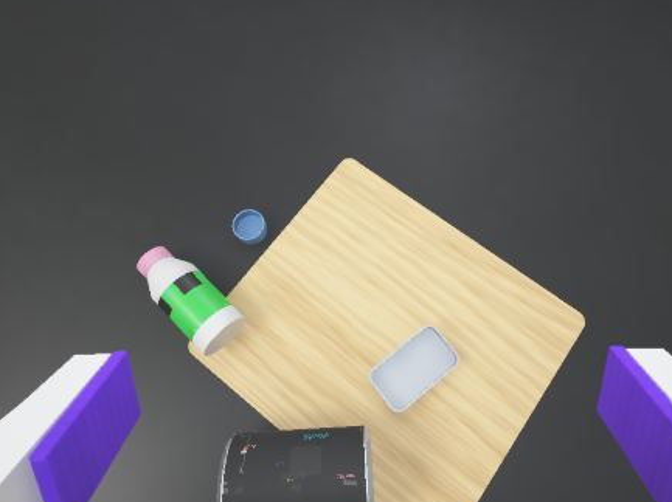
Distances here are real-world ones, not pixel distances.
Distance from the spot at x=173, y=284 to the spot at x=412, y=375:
22.3 centimeters
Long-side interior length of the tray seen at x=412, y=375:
7.1 centimeters
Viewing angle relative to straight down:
16°
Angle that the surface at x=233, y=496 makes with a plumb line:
88°
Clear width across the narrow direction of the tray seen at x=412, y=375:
4.0 centimeters
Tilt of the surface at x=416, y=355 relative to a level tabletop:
0°
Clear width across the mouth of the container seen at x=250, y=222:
2.8 centimeters
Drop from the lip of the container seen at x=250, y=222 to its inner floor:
1.2 centimeters
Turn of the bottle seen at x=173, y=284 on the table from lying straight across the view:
44°
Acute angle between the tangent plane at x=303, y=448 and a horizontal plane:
45°
